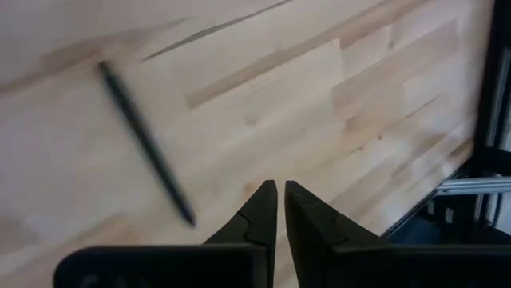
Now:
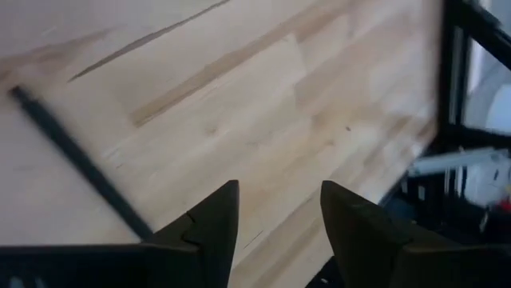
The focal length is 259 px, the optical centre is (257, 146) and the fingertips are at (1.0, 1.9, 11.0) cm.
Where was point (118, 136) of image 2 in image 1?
[174, 114]
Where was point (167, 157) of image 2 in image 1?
[211, 139]
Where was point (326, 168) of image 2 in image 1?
[354, 173]
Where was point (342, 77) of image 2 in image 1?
[379, 86]
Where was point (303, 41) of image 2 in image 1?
[346, 47]
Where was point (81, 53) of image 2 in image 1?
[155, 38]
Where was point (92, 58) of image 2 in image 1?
[163, 43]
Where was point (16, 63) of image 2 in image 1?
[104, 43]
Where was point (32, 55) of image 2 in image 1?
[117, 37]
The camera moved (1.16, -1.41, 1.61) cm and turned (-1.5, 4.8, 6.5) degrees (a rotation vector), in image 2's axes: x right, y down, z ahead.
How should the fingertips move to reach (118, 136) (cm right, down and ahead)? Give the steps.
Same point in image 1: (174, 114)
Lens distortion: small
Corrected for the turn = (174, 114) rotated by (1.5, -4.8, -6.5) degrees = (145, 117)
Shift in x = 145 - 118 = 27 px
Pixels from centre = 145 - 257 = -112 px
Depth = (focal length * move right - pixels from centre * move ahead) / shift = (259 * 1.16 - (-112) * 1.61) / 27 = (300.44 - (-180.32)) / 27 = 480.76 / 27 = 17.8 cm
Right of the camera = (x - centre x) * depth / focal length = (118 - 257) * 17.8 / 259 = -9.6 cm
Down from the camera = (y - centre y) * depth / focal length = (136 - 146) * 17.8 / 259 = -0.7 cm
Offset = (right, down, depth) - fingertips = (-9.6, -0.7, 17.8) - (1.0, 1.9, 11.0) = (-10.6, -2.6, 6.8) cm
Would closing now pinch that exact spot? no
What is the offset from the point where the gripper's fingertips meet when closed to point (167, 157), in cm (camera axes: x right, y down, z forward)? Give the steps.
Same point in image 1: (211, 139)
Lens distortion: small
Corrected for the turn = (211, 139) rotated by (1.5, -4.8, -6.5) degrees = (187, 139)
Shift in x = 187 - 167 = 20 px
Pixels from centre = 187 - 257 = -70 px
Depth = (focal length * move right - pixels from centre * move ahead) / shift = (259 * 1.16 - (-70) * 1.61) / 20 = (300.44 - (-112.7)) / 20 = 413.14 / 20 = 20.7 cm
Right of the camera = (x - centre x) * depth / focal length = (167 - 257) * 20.7 / 259 = -7.2 cm
Down from the camera = (y - centre y) * depth / focal length = (157 - 146) * 20.7 / 259 = 0.9 cm
Offset = (right, down, depth) - fingertips = (-7.2, 0.9, 20.7) - (1.0, 1.9, 11.0) = (-8.2, -1.0, 9.7) cm
Would closing now pinch that exact spot? no
